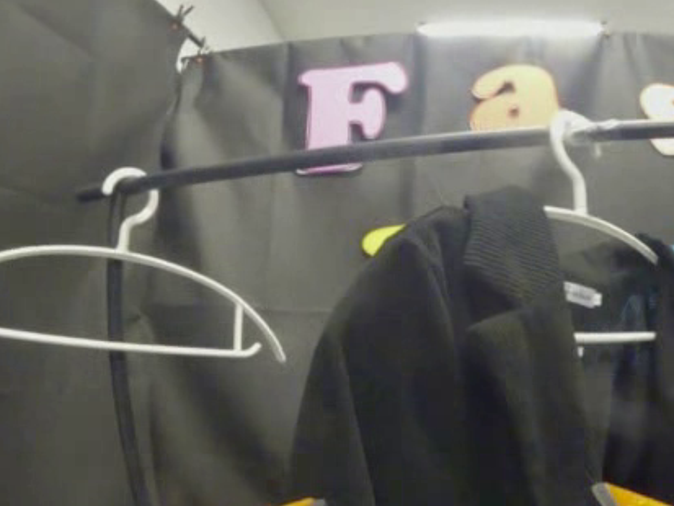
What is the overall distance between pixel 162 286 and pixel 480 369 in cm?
106.0

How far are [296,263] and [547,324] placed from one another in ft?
3.11

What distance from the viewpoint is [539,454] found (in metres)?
0.26

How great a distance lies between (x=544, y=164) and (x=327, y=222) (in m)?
0.53

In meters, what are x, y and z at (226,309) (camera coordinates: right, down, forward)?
(-0.254, 0.143, 1.161)

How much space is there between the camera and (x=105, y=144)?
114.2cm

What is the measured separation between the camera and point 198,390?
1.12 meters

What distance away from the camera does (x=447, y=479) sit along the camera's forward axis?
0.858 ft

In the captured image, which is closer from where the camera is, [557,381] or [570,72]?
[557,381]

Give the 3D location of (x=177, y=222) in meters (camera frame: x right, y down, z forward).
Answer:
(-0.406, -0.082, 1.274)

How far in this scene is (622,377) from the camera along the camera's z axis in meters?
0.39

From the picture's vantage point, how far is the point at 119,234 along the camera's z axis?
0.55m

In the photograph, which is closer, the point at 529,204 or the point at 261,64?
the point at 529,204

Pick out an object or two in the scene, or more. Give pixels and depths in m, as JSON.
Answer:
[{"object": "black jacket", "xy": [454, 462], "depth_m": 0.264}]

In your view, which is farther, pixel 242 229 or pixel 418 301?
pixel 242 229

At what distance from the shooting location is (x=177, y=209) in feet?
4.21

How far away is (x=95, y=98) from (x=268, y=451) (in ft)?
3.22

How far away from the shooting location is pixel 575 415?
0.28m
